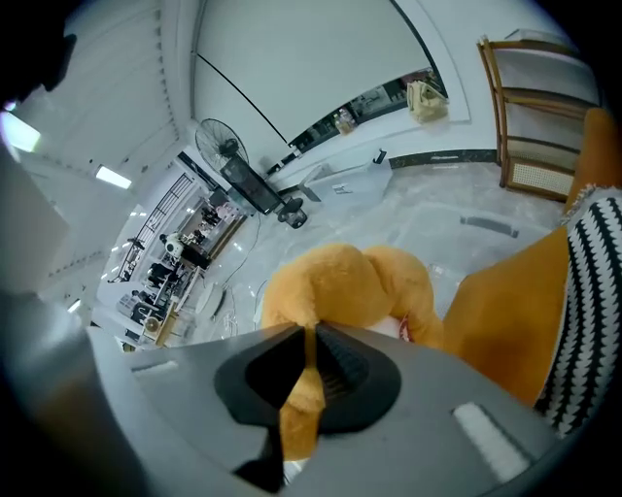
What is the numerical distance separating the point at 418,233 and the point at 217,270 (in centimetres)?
309.1

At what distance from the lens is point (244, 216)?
148.34 inches

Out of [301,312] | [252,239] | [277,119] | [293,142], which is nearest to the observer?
[301,312]

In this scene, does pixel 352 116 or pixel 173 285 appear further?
pixel 173 285

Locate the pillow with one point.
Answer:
(350, 282)

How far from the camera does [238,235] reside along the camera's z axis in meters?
3.148

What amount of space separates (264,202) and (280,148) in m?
0.937

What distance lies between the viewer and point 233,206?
363.8cm

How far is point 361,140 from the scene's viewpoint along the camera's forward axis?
0.998 m

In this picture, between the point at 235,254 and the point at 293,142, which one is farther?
the point at 235,254

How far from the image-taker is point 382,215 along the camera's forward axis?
86.7 cm

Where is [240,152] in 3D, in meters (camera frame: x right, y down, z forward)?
(-0.793, -1.107, 1.445)

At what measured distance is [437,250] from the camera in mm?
527

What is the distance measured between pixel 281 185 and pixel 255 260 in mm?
1421

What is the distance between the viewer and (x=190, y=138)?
2.450 m

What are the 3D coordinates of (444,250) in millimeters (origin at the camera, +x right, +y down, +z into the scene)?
(580, 10, 504)

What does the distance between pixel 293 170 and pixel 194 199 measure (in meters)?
4.801

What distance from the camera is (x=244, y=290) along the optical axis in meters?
1.441
